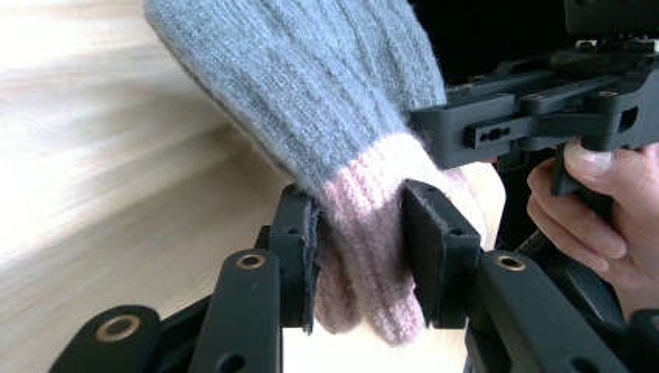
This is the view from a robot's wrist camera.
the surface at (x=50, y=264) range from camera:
10.9cm.
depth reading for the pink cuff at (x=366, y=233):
8.2cm.
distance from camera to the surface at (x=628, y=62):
13.9cm.
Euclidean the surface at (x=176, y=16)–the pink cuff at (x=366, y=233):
7.0cm.
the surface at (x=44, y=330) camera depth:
10.2cm.
